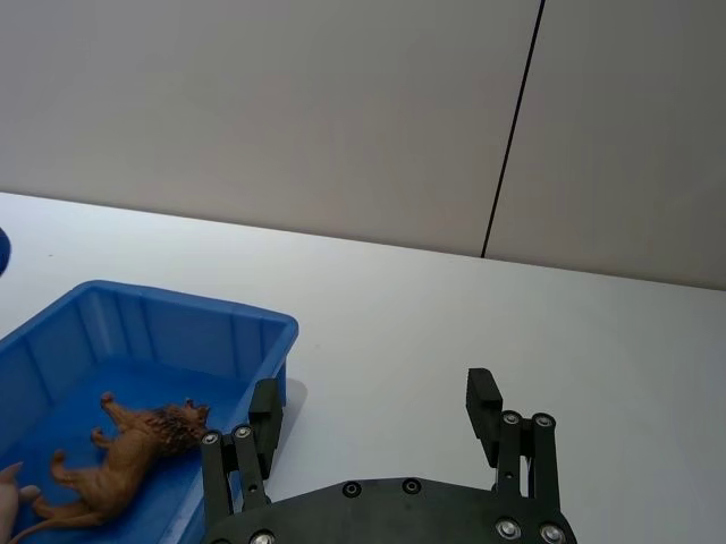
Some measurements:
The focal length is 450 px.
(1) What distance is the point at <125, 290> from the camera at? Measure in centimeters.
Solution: Estimated at 34.4 cm.
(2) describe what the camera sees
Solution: A black gripper over a white table, with a blue plastic bin on the left holding a toy lion and part of a pale pink object.
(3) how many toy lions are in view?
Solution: just one
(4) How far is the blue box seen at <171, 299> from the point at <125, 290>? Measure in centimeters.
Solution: Best guess: 3.9 cm.
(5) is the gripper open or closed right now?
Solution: The gripper is open.
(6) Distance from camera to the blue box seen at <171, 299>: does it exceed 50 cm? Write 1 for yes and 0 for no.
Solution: 0
